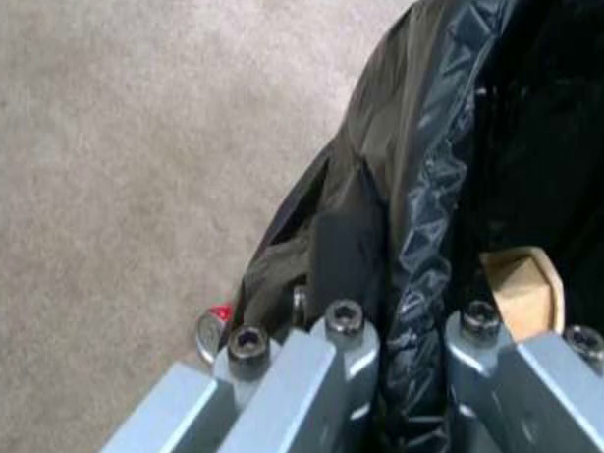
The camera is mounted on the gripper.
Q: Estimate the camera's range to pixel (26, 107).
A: 24.1in
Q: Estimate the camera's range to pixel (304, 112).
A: 34.4in
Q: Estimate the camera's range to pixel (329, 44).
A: 39.8in
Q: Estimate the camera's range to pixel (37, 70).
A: 25.3in
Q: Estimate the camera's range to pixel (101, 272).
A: 22.5in
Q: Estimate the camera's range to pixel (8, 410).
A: 18.7in
